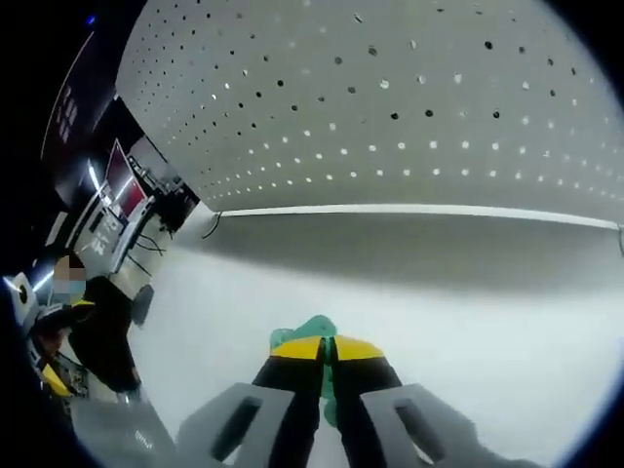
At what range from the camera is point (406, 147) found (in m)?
0.141

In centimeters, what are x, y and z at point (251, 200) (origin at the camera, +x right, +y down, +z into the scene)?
(-10.7, -5.8, 28.5)

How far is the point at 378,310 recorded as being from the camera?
0.151 m

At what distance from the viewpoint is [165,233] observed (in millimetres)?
2846

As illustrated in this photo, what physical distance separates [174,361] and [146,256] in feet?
11.938

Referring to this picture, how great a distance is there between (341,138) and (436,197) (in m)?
0.099

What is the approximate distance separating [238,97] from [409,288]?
223 mm

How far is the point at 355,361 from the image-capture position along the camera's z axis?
8.4 cm

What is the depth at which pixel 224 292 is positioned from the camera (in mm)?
235

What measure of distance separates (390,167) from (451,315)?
0.423ft

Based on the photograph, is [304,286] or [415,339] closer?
[415,339]

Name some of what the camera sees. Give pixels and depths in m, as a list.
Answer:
- white table (487,331): 0.101 m
- upright perforated mounting plate (409,107): 0.112 m
- green hook assembly (314,330): 0.143 m

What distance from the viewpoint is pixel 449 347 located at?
0.110 meters

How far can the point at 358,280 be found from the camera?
0.175 metres

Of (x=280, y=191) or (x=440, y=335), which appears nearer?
(x=440, y=335)

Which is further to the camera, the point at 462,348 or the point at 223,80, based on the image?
the point at 223,80

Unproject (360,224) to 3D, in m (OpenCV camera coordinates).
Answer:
(0.037, -0.016, 0.213)

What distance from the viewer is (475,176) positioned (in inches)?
5.17
